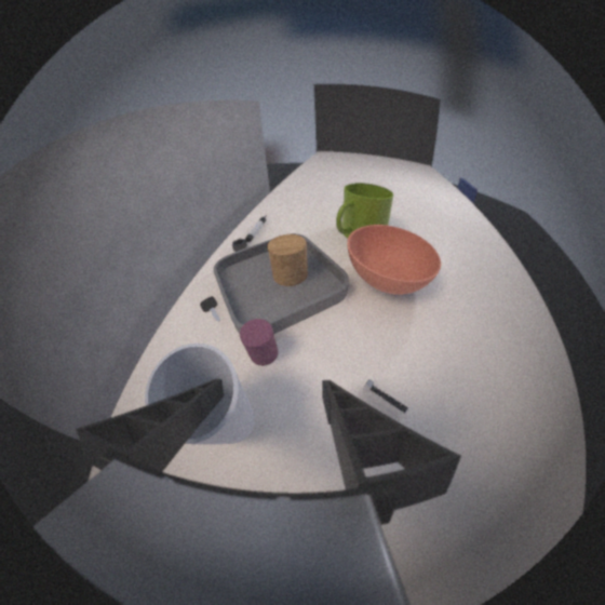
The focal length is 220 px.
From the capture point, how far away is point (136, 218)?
1.604ft

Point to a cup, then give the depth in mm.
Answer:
[198, 371], 166 mm

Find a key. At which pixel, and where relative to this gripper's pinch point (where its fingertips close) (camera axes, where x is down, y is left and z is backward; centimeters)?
[210,306], offset (-5.7, 10.9, -14.5)

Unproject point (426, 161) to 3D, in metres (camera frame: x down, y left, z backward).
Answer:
(-0.855, -0.750, -0.980)

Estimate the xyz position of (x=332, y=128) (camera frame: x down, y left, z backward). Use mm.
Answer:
(-1028, -175, -990)

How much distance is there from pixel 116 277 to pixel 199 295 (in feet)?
1.32

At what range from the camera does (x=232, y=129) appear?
0.81 m

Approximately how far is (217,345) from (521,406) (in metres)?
0.41

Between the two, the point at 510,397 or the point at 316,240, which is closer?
the point at 510,397

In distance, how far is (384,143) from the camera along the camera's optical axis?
0.98 meters

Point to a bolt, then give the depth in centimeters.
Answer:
(385, 397), 19.1 centimeters

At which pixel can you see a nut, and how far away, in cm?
(239, 246), 37.4 cm

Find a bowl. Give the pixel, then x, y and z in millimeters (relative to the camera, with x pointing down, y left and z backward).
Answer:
(392, 258), at (-73, -150, -336)

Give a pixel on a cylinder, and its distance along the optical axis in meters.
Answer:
[259,341], 0.203 meters

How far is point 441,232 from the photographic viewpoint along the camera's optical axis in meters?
0.42

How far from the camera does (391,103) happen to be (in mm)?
780

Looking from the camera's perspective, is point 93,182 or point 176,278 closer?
point 93,182

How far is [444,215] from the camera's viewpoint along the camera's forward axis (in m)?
0.48

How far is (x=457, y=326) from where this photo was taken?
0.813 ft

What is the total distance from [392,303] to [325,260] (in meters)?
0.12

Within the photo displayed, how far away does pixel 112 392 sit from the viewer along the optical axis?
0.45m

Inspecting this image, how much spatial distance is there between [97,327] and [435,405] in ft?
2.42

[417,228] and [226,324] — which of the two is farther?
[417,228]
